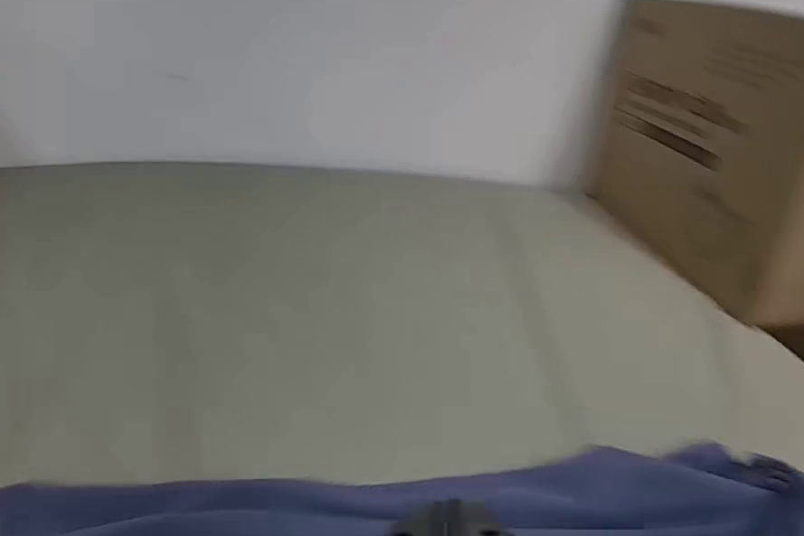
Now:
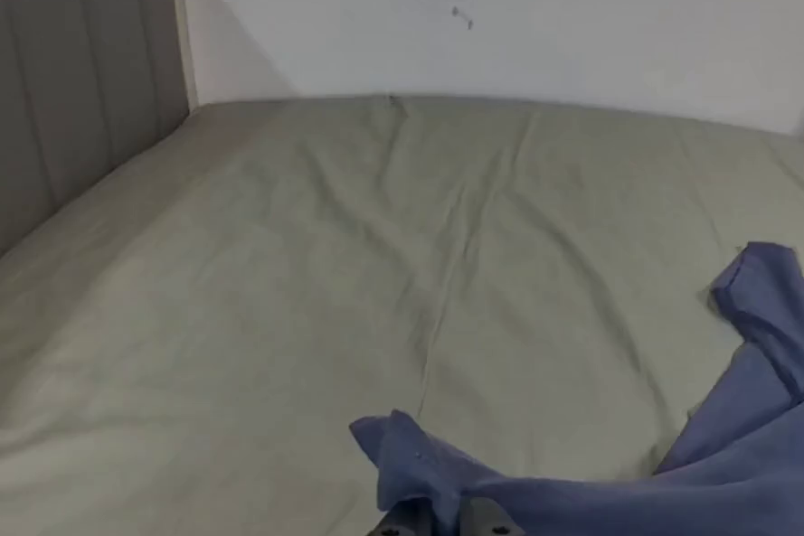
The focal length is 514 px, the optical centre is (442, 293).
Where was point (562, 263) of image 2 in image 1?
[165, 355]
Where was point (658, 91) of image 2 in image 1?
[386, 148]
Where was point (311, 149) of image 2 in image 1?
[12, 230]
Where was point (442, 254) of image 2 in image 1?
[62, 348]
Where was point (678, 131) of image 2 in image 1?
[393, 190]
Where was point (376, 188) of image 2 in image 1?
[42, 275]
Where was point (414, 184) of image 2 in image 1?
[77, 270]
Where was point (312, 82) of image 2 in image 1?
[48, 150]
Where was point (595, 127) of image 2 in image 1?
[299, 192]
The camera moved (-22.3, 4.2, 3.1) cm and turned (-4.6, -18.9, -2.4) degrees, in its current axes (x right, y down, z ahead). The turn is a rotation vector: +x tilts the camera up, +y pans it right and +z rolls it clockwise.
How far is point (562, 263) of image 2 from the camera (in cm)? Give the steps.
In image 1: (165, 355)
Lens distortion: too large to triangulate
Depth ≈ 48.5 cm
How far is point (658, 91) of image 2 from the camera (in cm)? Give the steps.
In image 1: (386, 148)
Lens distortion: too large to triangulate
Depth ≈ 100.0 cm
